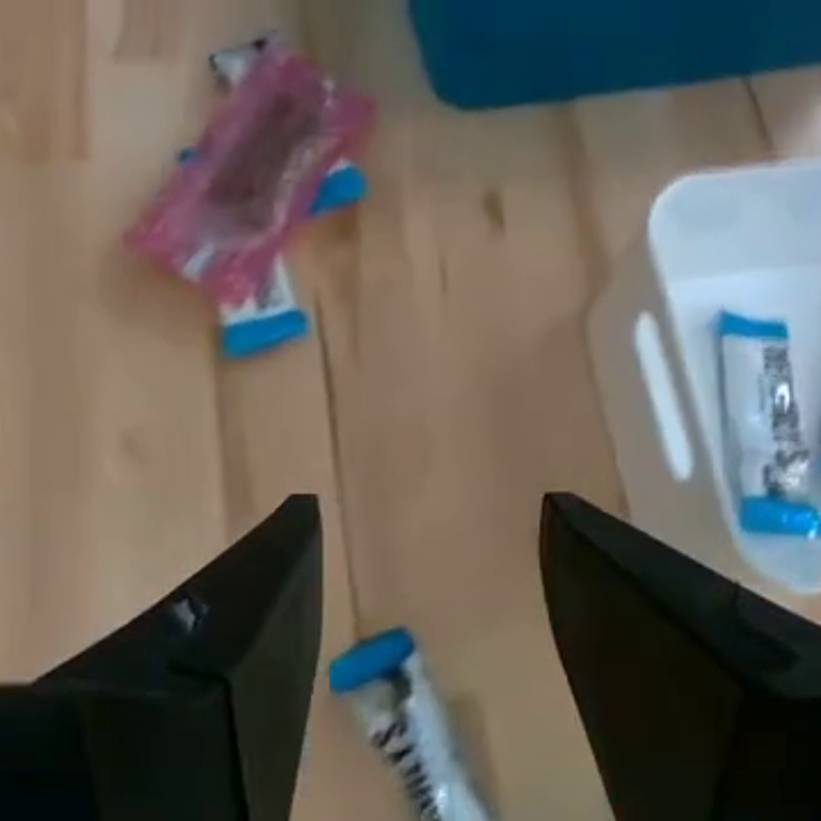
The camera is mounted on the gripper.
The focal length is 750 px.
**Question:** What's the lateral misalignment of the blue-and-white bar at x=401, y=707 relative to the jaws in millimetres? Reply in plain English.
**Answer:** I need to move sideways to line up with the blue-and-white bar at x=401, y=707, and the move is 4 mm left.

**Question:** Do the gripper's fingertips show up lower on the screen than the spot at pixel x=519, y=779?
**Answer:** No.

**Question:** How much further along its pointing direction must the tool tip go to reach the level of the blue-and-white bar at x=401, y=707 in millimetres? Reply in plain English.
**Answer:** The gripper's remaining advance to be level with the blue-and-white bar at x=401, y=707 is 109 mm.

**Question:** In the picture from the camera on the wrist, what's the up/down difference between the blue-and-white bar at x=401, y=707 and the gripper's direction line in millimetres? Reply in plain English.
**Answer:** To line the gripper up with the blue-and-white bar at x=401, y=707 in its own frame, it must move 132 mm down.

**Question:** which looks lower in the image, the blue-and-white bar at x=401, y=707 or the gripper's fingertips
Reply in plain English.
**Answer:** The blue-and-white bar at x=401, y=707 is lower in the image.

